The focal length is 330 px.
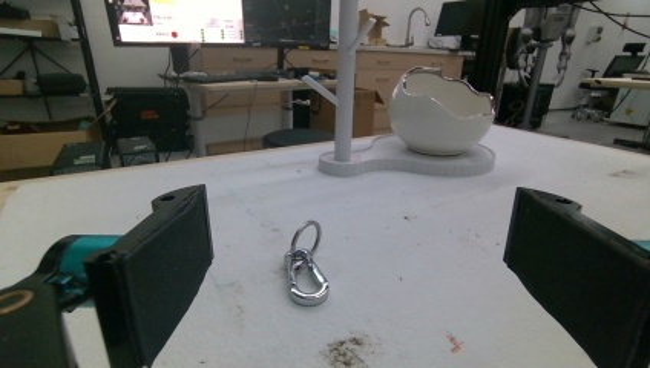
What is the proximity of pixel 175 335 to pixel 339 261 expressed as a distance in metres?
0.11

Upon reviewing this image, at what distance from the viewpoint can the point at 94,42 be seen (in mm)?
2354

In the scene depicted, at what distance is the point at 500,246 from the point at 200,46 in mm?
1673

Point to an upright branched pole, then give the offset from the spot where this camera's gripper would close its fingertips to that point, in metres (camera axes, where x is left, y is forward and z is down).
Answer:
(348, 78), offset (-0.017, 0.256, -0.124)

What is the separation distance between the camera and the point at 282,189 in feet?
1.14

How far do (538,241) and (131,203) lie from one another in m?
0.32

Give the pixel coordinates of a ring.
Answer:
(304, 266)

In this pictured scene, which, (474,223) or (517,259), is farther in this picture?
(474,223)

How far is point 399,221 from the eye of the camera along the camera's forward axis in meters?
0.29

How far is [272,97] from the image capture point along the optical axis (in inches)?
80.25

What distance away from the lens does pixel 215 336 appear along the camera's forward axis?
16.6cm

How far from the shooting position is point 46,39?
7.252 ft

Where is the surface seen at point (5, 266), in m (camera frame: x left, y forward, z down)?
(0.206, 0.213, 0.053)

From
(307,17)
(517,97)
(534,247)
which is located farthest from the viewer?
(517,97)

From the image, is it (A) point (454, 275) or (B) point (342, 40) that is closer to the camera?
(A) point (454, 275)

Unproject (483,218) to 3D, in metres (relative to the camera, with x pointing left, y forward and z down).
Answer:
(-0.143, 0.300, 0.031)

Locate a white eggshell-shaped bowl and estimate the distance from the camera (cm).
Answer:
(443, 112), 39.0 cm

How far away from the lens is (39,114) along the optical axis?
2.31 meters

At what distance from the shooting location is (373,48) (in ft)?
8.72

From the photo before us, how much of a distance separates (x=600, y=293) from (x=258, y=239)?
216 mm
